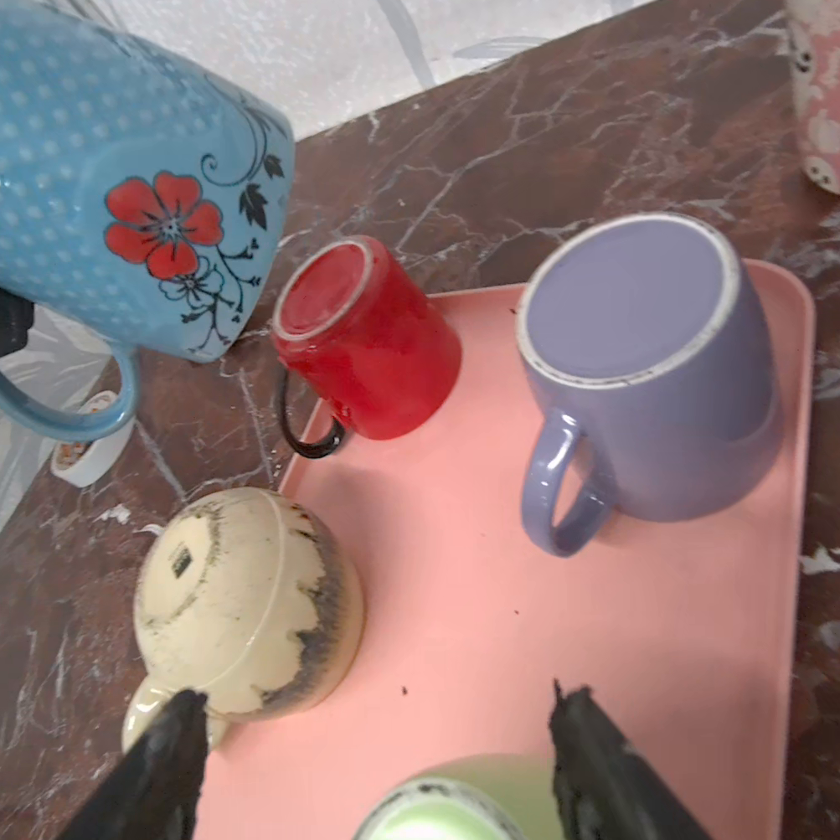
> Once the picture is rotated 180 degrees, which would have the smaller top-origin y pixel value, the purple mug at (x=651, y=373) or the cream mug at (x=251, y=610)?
the cream mug
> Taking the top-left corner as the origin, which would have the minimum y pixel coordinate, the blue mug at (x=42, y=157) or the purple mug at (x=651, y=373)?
the blue mug
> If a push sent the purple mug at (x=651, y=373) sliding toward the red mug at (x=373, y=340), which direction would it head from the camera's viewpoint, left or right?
left
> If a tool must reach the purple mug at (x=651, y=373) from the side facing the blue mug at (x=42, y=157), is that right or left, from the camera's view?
left
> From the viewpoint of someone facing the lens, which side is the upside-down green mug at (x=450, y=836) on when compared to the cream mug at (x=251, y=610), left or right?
left
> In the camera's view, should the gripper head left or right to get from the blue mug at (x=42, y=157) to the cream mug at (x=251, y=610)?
right
